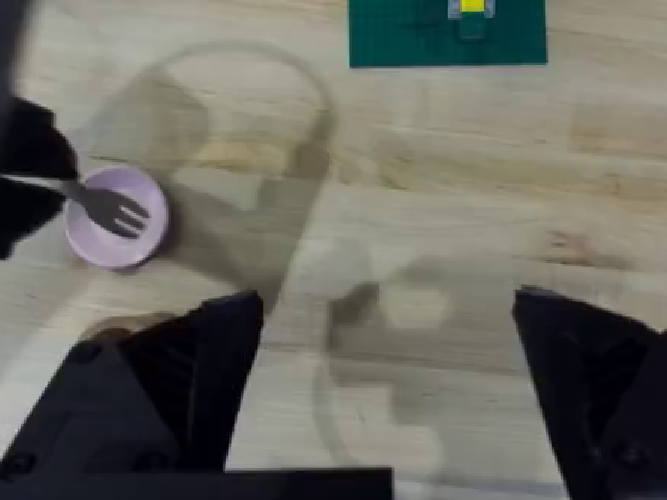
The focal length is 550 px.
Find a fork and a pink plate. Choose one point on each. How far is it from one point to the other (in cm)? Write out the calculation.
Fork: at (113, 210), depth ≈ 35.5 cm
Pink plate: at (113, 251), depth ≈ 42.5 cm
Gap across the image ≈ 4.2 cm
Depth gap = 42.5 - 35.5 = 7.0 cm
Straight-line distance = sqrt(gap across the image^2 + depth gap^2) = sqrt(4.2^2 + 7.0^2) = 8.2 cm
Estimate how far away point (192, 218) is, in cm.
43.5
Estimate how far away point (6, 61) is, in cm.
14.8
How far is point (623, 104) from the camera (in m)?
0.446
